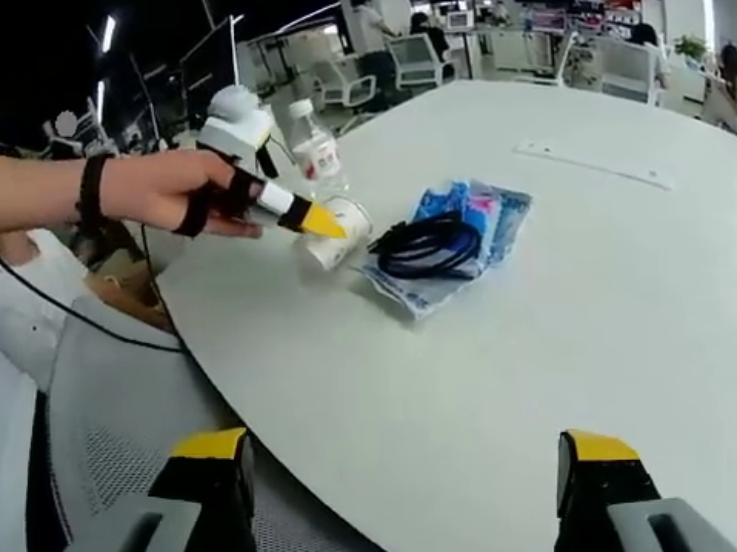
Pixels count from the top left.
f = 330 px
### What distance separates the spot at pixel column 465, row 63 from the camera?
120.1in

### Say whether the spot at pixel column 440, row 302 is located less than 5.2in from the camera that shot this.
No

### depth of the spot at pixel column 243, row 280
17.1in

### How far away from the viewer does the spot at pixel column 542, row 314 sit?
10.4in

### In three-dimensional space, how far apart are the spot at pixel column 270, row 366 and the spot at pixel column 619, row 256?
15.5in

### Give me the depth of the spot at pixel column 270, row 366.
12.3in

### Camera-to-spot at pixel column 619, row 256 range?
11.0in

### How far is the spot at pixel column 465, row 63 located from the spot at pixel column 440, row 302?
151.5in

